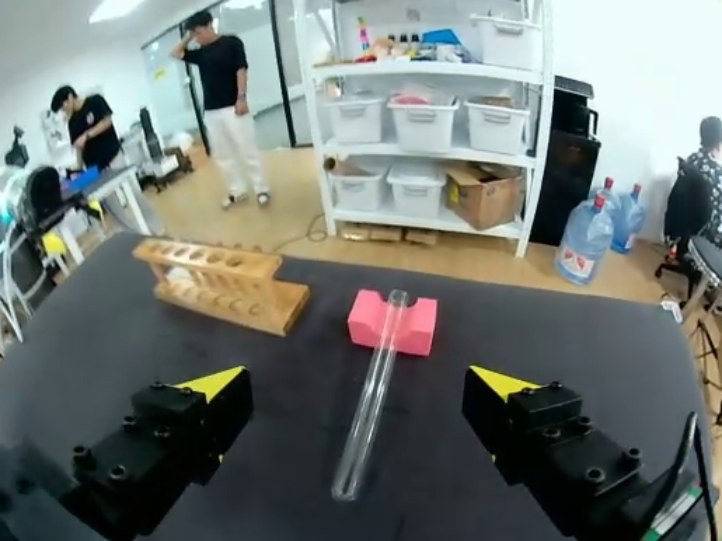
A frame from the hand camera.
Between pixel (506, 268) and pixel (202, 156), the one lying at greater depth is pixel (202, 156).
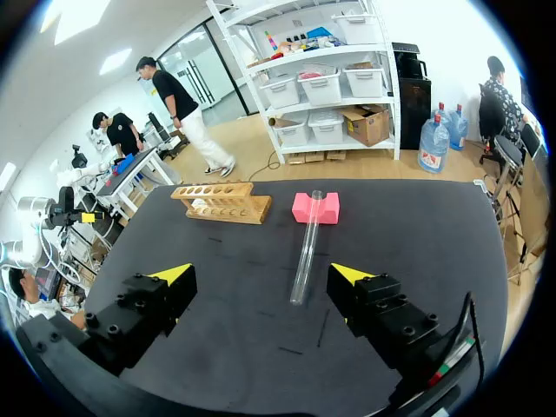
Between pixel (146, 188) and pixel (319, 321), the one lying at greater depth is pixel (146, 188).
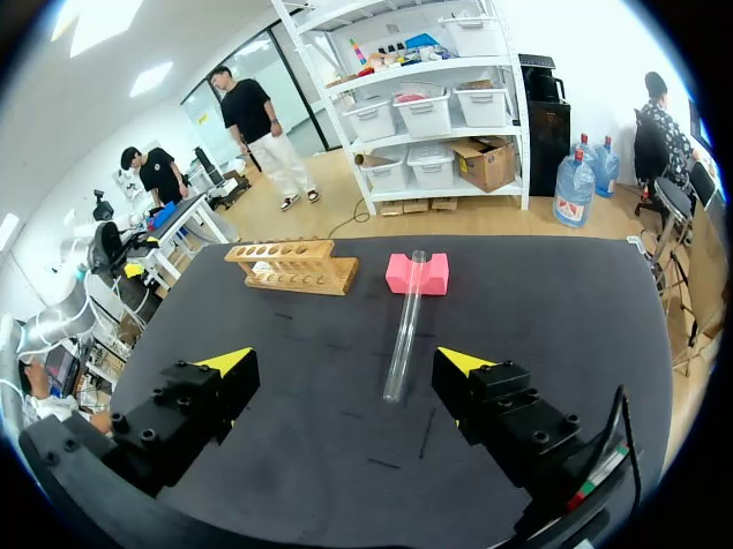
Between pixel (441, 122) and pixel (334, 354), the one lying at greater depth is pixel (441, 122).
